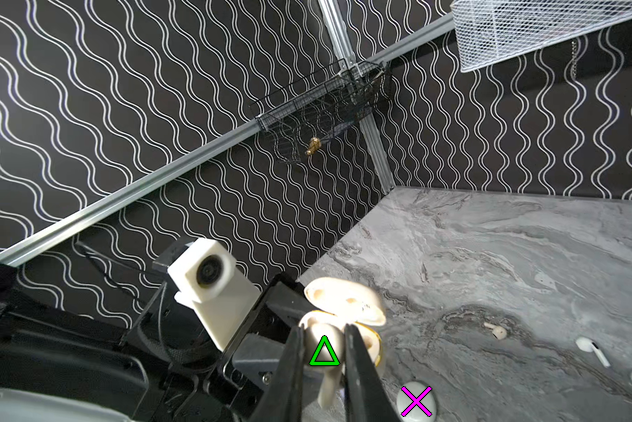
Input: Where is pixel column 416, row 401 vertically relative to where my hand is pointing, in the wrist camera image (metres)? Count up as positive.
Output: -0.265
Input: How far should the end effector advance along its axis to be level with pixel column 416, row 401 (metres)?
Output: 0.103
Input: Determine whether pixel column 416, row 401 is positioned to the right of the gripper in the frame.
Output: yep
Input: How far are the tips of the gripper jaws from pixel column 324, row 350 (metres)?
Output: 0.008
